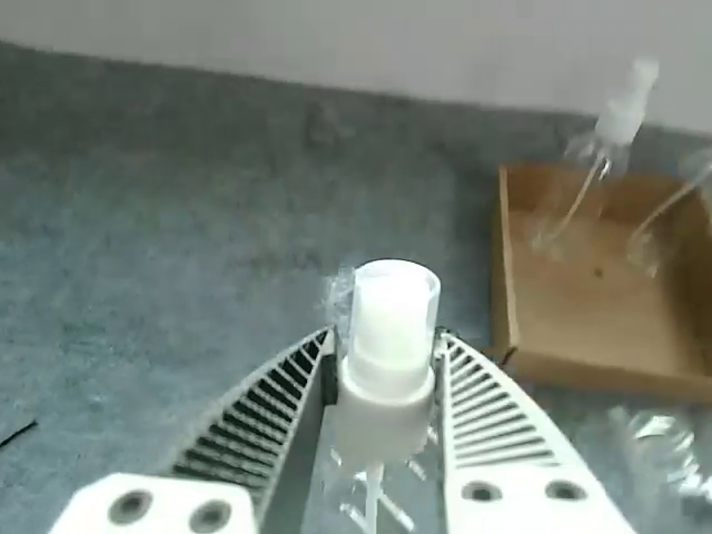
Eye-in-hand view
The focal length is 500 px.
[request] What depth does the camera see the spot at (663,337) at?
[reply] approximately 34.5 centimetres
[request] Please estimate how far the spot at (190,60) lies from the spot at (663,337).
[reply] approximately 46.8 centimetres
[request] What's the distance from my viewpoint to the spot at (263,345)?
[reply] approximately 33.9 centimetres
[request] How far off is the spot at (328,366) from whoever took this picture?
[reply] approximately 12.4 centimetres
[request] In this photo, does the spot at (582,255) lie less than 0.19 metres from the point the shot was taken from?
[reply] no
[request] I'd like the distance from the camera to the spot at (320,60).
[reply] approximately 46.6 centimetres
